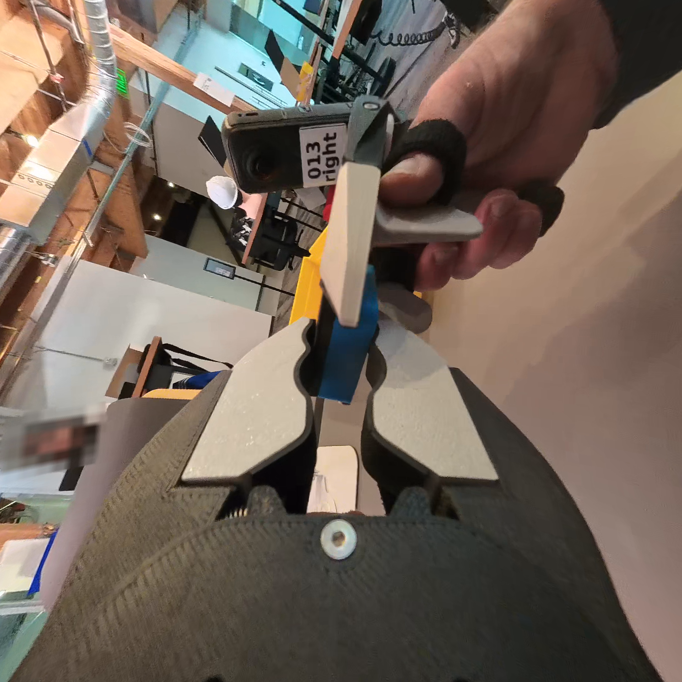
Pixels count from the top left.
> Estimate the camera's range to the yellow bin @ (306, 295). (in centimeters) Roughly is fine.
60 cm.
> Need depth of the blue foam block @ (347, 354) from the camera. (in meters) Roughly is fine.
0.11 m.
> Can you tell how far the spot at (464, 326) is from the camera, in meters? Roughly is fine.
0.30 m.
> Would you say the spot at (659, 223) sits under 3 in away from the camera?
No.
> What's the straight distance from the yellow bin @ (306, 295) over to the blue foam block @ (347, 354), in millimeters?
507 mm.
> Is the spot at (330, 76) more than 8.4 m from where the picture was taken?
No.
